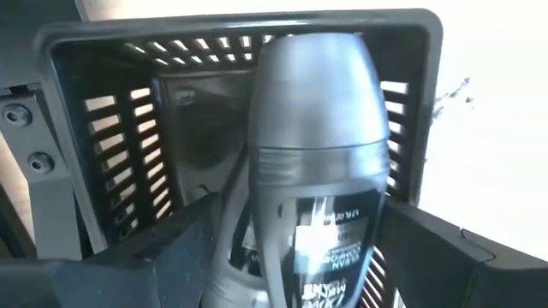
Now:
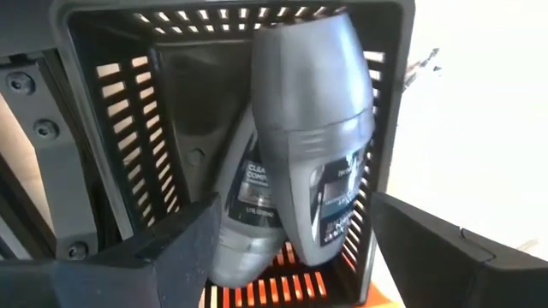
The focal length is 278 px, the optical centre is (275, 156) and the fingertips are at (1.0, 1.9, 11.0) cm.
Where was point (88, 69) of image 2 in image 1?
[73, 103]
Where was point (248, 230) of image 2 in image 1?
[253, 282]
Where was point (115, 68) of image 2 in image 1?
[109, 100]
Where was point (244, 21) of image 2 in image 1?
[249, 50]
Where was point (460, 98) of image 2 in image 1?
[497, 133]
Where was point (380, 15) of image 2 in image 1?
[401, 41]
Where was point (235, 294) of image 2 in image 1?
out of view
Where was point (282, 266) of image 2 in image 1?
out of view
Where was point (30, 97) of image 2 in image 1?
[26, 129]
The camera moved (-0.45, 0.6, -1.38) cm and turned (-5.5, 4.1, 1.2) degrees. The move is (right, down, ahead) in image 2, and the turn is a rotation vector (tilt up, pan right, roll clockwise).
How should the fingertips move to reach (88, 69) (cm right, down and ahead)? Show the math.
Same point in image 1: (73, 103)
Lens distortion: small
Without the rotation = (73, 103) rotated by (5.5, -4.1, -1.2) degrees = (34, 76)
Parallax in x = 34 - 88 = -54 px
Pixels from centre = 34 - 275 = -241 px
Depth = (focal length * move right - pixels from centre * move ahead) / parallax = (278 * (-0.45) - (-241) * (-1.38)) / (-54) = (-125.1 - 332.58) / (-54) = -457.68 / (-54) = 8.5 cm
Right of the camera = (x - centre x) * depth / focal length = (88 - 275) * 8.5 / 278 = -5.7 cm
Down from the camera = (y - centre y) * depth / focal length = (69 - 156) * 8.5 / 278 = -2.7 cm
From the fingertips = (right, down, depth) - fingertips = (-5.7, -2.7, 8.5) - (1.0, 1.9, 11.0) = (-6.7, -4.6, -2.5) cm
Between the fingers? no
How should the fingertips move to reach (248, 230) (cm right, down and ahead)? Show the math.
Same point in image 1: (253, 282)
Lens distortion: small
Without the rotation = (253, 282) rotated by (5.5, -4.1, -1.2) degrees = (236, 253)
Parallax in y = 253 - 230 = 23 px
Pixels from centre = 253 - 156 = 97 px
Depth = (focal length * move down - pixels from centre * move ahead) / parallax = (278 * 0.6 - 97 * (-1.38)) / 23 = (166.8 - (-133.86)) / 23 = 300.66 / 23 = 13.1 cm
Right of the camera = (x - centre x) * depth / focal length = (248 - 275) * 13.1 / 278 = -1.3 cm
Down from the camera = (y - centre y) * depth / focal length = (230 - 156) * 13.1 / 278 = 3.5 cm
From the fingertips = (right, down, depth) - fingertips = (-1.3, 3.5, 13.1) - (1.0, 1.9, 11.0) = (-2.3, 1.6, 2.1) cm
Between the fingers? no
